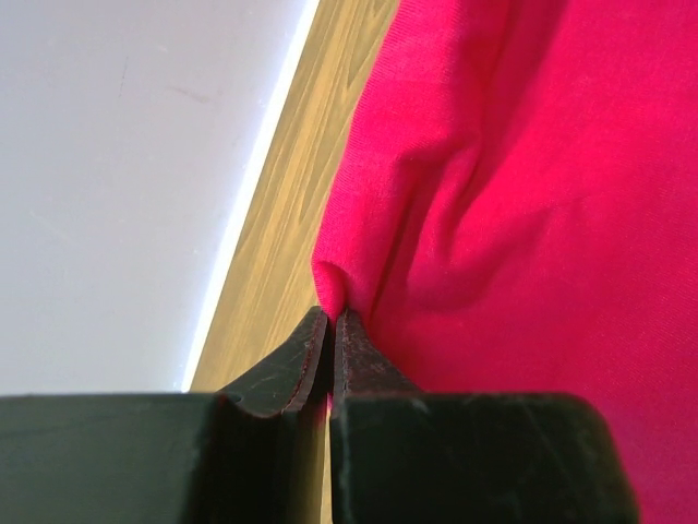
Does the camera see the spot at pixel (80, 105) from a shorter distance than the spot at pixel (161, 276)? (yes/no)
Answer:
yes
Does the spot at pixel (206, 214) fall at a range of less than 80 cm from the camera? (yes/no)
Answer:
yes
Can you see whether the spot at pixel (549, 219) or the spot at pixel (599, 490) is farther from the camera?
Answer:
the spot at pixel (549, 219)
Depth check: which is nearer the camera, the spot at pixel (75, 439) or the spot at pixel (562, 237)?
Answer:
the spot at pixel (75, 439)
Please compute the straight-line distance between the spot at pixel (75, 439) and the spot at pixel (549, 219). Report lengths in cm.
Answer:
14.4 cm
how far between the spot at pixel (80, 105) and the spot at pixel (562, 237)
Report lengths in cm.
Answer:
29.5 cm
